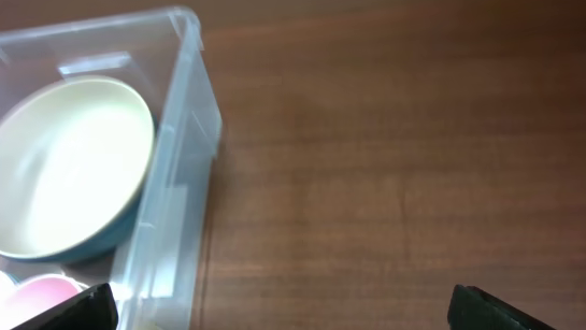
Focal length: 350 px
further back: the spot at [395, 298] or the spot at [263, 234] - The spot at [263, 234].
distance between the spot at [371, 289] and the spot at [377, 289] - 0.6 cm.
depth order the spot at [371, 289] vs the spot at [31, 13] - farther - The spot at [31, 13].
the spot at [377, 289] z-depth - 30.8 cm.
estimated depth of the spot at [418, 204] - 34.5 cm.
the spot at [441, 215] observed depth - 33.5 cm.
